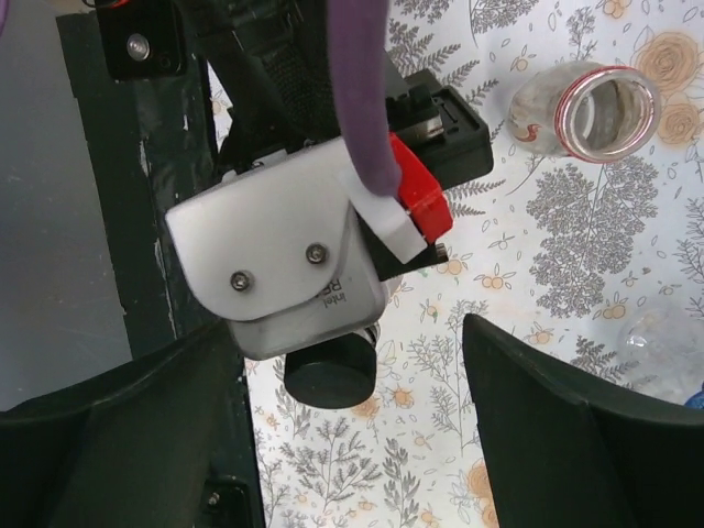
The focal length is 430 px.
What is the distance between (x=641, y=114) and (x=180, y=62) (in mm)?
327

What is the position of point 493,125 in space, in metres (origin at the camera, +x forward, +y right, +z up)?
(0.320, 0.105, 0.106)

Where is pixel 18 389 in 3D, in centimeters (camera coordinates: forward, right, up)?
(49.2, -38.5, -14.0)

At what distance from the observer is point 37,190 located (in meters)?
0.41

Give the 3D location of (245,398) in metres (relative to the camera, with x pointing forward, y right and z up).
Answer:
(0.435, -0.108, -0.131)

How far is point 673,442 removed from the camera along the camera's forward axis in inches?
2.03

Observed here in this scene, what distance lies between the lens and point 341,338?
131 millimetres

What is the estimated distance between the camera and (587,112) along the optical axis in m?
0.19

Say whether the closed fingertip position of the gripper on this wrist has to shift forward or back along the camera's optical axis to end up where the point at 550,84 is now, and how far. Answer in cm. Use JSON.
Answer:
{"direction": "forward", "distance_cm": 6.8}

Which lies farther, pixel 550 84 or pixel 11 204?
pixel 11 204

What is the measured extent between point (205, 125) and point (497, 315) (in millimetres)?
293

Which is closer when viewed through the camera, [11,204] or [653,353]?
[653,353]

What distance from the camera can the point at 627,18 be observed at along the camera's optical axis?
11.27 inches

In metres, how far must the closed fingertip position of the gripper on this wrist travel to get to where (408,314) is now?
0.23

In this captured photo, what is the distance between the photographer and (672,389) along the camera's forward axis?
348 millimetres

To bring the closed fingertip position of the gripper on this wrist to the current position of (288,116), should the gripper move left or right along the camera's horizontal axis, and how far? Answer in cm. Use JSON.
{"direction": "left", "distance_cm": 2.1}

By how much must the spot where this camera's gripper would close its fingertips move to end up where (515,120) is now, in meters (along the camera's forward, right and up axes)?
(0.131, 0.108, 0.116)

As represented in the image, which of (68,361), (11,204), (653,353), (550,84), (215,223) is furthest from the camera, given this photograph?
(68,361)

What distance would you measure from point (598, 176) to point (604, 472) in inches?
11.99

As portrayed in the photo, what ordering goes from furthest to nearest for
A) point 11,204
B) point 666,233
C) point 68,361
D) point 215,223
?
1. point 68,361
2. point 11,204
3. point 666,233
4. point 215,223

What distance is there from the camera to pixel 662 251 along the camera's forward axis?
12.65 inches

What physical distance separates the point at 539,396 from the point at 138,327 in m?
0.43

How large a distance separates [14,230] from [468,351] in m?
0.48

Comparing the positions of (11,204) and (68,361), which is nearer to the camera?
(11,204)

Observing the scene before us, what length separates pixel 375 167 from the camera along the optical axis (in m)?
0.07

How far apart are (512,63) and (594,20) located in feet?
0.19

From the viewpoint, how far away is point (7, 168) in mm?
412
